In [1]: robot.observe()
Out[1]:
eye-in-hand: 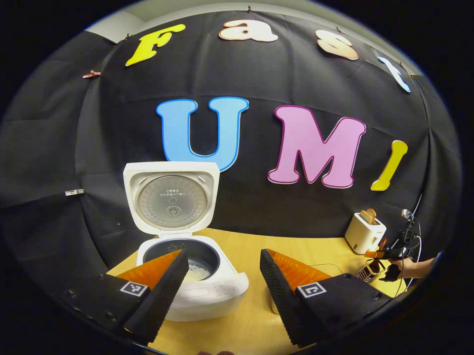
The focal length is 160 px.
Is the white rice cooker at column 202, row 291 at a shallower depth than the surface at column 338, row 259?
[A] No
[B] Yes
B
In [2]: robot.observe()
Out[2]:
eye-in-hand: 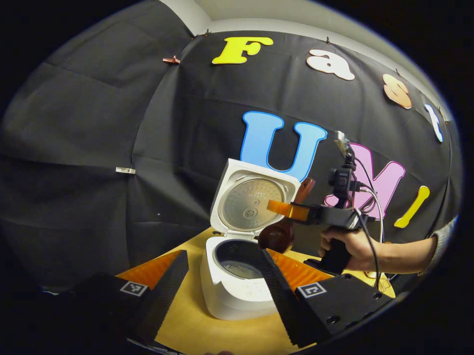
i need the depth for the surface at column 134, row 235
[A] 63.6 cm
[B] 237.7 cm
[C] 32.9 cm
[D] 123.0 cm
A
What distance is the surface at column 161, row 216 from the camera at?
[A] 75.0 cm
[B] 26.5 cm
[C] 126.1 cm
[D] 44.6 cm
A
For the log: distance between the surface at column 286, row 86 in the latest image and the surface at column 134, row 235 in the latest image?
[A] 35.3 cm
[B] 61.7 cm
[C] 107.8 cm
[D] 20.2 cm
C
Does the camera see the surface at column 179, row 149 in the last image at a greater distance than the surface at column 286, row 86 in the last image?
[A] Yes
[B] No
A
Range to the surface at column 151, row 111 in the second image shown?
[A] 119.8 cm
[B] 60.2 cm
B
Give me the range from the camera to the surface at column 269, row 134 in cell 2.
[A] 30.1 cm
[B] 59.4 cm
B
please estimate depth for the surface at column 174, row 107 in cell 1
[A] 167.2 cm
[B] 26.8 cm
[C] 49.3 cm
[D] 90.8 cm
C
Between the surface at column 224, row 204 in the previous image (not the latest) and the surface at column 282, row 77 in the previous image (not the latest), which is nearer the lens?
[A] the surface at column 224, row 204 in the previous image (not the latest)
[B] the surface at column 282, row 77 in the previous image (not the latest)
B
